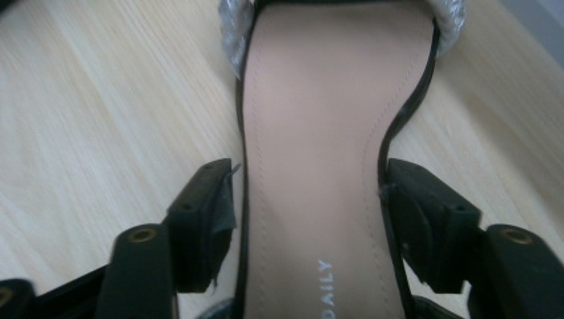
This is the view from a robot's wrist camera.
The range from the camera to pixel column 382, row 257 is 8.4 centimeters.
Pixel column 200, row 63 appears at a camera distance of 14.0 centimeters.
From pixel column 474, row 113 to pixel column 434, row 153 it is 2.8 centimeters.
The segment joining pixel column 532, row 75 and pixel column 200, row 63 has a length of 16.2 centimeters.
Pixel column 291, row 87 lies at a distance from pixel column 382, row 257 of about 7.4 centimeters.
